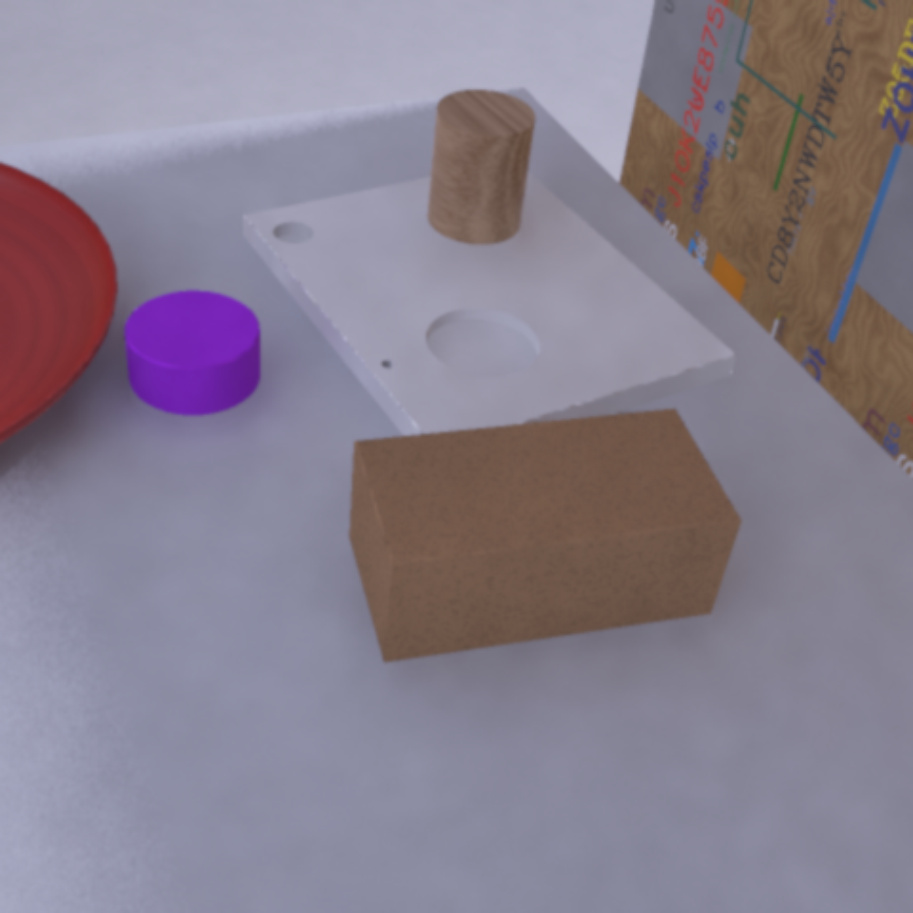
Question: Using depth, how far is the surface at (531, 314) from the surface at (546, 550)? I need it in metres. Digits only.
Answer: 0.190

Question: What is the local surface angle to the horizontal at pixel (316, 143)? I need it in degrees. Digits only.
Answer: 0

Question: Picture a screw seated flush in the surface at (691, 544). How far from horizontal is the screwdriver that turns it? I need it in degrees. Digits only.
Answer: 0

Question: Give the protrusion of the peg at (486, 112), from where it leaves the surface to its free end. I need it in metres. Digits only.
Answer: 0.059

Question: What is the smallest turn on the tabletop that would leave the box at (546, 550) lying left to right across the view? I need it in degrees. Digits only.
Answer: 15

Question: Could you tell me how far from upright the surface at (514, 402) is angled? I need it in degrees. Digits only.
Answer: 90

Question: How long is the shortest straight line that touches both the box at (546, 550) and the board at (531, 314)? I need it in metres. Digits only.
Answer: 0.032

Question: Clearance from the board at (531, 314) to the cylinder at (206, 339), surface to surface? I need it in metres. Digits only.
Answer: 0.035

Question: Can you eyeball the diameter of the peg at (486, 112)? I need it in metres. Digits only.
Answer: 0.047

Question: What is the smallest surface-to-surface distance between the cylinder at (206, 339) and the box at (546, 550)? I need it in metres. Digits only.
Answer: 0.090

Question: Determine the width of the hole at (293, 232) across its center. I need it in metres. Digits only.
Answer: 0.020

